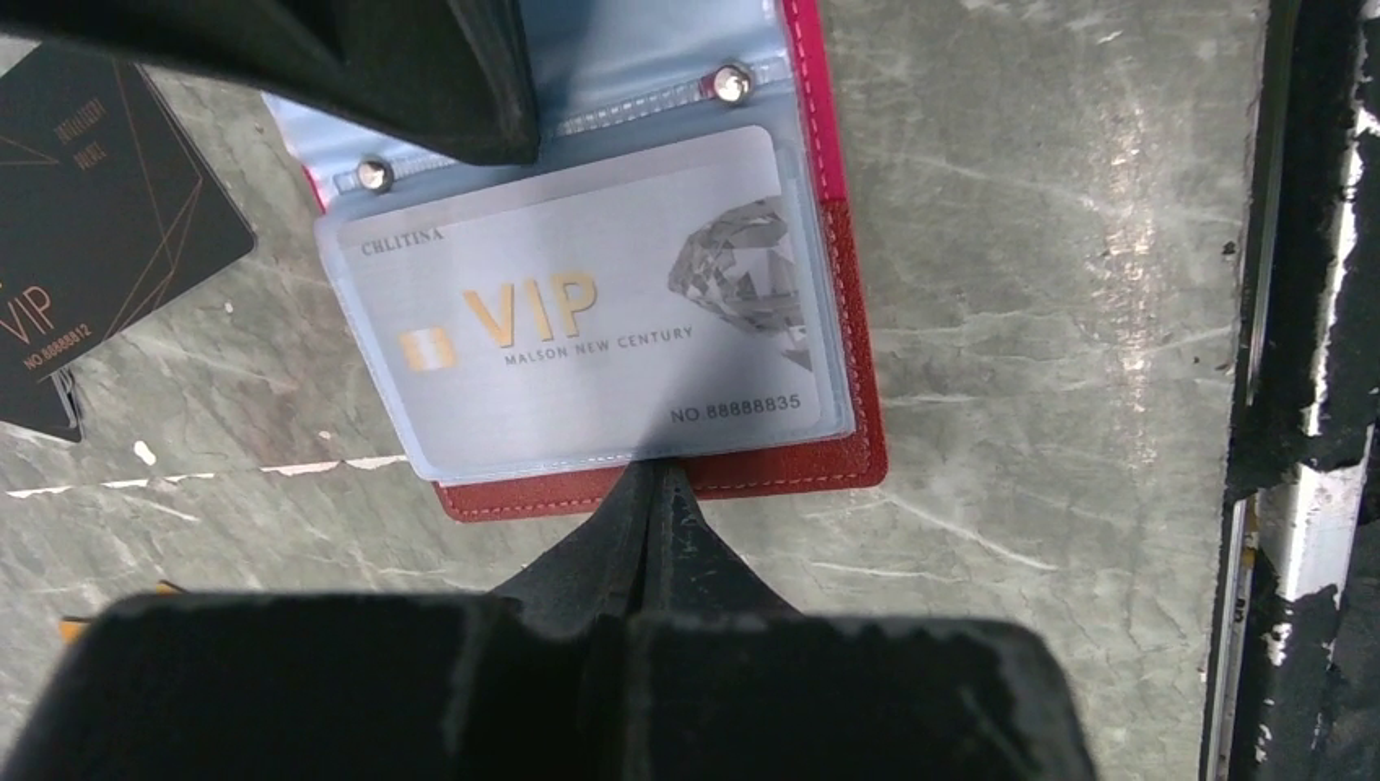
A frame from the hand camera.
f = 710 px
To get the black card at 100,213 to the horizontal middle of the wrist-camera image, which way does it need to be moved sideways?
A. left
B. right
B
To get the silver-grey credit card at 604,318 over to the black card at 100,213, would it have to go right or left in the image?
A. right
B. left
B
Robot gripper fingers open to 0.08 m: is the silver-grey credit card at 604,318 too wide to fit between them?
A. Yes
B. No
B
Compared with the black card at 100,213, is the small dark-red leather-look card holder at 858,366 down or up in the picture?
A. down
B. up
A
